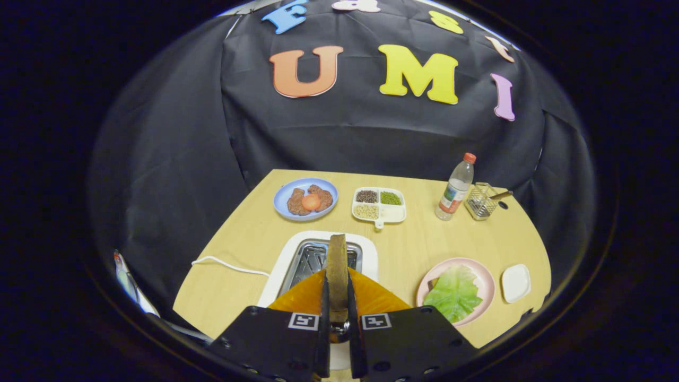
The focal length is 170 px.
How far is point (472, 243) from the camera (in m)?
0.367
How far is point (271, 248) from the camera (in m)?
0.363
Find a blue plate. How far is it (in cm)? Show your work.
Location: (303, 183)
Opposite edges: (273, 199), (337, 199)
Apparent span = 337 - 273 = 64 px
Actual span ~ 20.2 cm
Distance from the camera = focal length * actual span / apparent span = 170 * 20.2 / 64 = 53.7 cm
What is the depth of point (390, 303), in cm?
8.0
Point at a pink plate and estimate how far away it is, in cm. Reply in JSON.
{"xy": [453, 261], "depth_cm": 29.6}
